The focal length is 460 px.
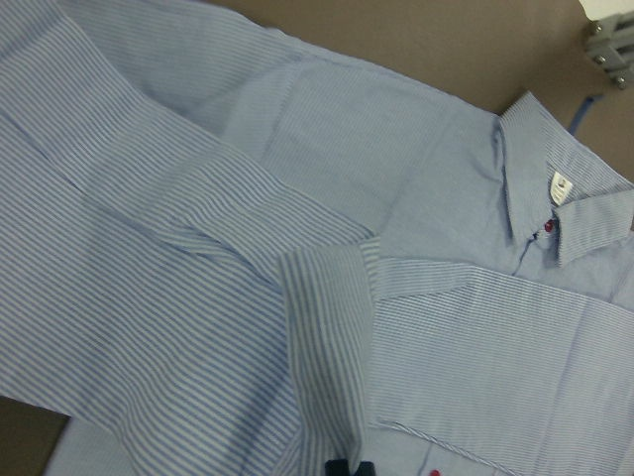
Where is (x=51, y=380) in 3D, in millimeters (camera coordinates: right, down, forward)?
(-131, 68, 225)

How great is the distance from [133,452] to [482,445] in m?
0.31

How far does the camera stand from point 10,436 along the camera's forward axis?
0.26m

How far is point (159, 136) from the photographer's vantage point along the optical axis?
0.850 feet

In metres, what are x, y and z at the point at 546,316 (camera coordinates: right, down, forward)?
(0.208, 0.069, 0.419)

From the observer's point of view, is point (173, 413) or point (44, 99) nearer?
point (173, 413)

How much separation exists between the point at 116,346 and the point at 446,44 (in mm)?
309

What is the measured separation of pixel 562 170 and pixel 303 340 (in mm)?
340

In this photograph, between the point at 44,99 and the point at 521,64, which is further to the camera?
the point at 521,64

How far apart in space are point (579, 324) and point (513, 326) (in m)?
0.09

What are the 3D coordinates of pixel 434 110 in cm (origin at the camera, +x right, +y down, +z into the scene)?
(8.9, -9.9, 35.1)

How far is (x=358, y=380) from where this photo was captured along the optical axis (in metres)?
0.17

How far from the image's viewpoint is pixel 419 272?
357 mm

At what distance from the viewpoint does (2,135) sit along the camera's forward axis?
0.783ft

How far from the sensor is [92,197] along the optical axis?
0.804ft

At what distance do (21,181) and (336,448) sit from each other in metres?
0.20

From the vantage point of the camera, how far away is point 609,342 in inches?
18.14

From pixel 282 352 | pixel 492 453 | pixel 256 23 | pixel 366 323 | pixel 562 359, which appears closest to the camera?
pixel 366 323

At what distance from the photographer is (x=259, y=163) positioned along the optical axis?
0.978 ft

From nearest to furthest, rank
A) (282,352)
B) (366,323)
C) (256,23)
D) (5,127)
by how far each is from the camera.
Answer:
1. (366,323)
2. (282,352)
3. (5,127)
4. (256,23)

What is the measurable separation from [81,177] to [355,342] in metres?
0.17

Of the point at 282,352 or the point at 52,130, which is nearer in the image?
the point at 282,352

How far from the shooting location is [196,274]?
0.24m
